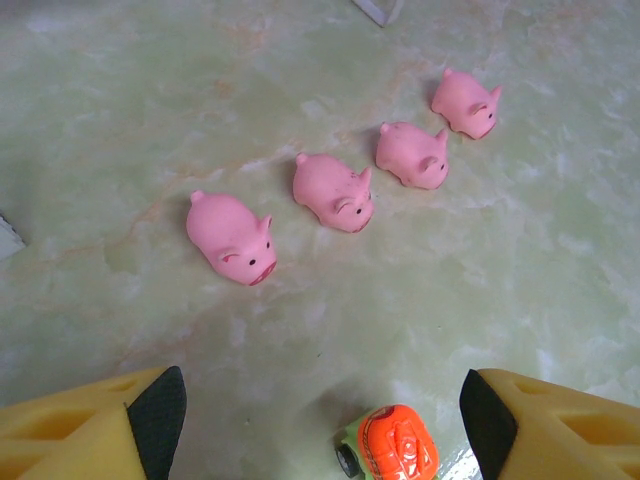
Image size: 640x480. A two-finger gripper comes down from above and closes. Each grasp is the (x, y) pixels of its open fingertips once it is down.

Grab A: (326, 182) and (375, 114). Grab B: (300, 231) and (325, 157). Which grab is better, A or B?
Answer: B

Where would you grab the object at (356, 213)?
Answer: [[301, 243], [357, 162]]

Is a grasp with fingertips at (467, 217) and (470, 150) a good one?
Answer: No

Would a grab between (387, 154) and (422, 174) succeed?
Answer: No

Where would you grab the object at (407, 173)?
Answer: [[357, 134], [453, 195]]

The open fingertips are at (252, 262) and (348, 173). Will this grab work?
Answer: No

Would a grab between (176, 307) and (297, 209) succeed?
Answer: Yes

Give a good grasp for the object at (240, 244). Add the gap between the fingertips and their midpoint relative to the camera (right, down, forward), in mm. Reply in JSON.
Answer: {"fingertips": [[191, 282], [262, 208]], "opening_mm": 52, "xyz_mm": [-45, 2, 193]}

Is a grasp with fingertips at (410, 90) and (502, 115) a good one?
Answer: Yes

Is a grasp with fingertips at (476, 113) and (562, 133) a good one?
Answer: No

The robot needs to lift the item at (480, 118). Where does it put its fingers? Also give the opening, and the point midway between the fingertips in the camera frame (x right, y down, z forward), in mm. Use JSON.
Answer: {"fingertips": [[411, 80], [509, 136]], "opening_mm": 78, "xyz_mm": [97, -91, 270]}

